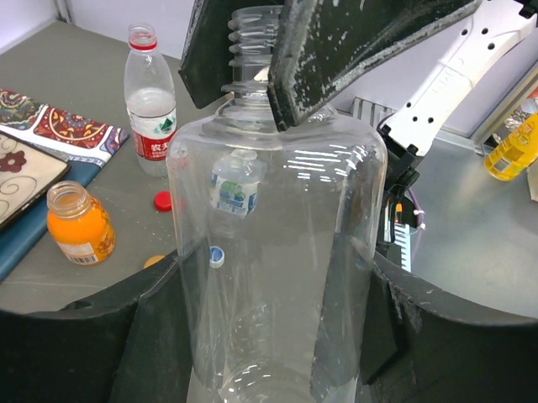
In reality, the red-label bottle located at (x=150, y=102) is 6.1 cm wide.
As the crow flies, the short orange bottle located at (x=80, y=223) to the red-label bottle located at (x=150, y=102) is 17.1 cm.
The image puts the red-label bottle located at (x=150, y=102) at a depth of 41.8 cm.
